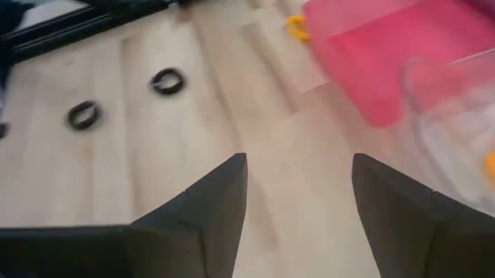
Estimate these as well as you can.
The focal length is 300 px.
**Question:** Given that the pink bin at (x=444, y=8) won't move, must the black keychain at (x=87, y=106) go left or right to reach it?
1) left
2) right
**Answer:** 2

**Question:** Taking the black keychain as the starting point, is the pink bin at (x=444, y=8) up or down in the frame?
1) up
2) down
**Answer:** 1

